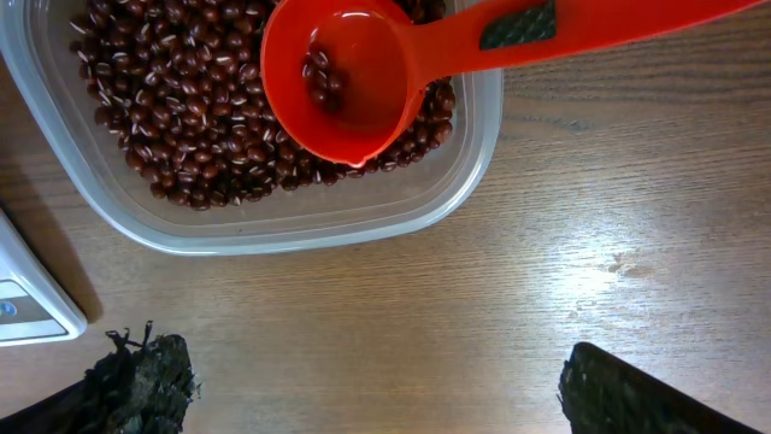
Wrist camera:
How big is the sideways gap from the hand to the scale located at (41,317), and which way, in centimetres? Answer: It comes to 24.0 centimetres to the left.
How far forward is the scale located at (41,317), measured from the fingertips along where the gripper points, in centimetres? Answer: Close to 14.4 centimetres.
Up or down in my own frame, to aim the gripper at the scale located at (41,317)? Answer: Move the gripper down.
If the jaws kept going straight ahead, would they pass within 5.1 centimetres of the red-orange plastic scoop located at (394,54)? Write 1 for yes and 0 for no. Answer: 0
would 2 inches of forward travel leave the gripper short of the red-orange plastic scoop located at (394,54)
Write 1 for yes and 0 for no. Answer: 1
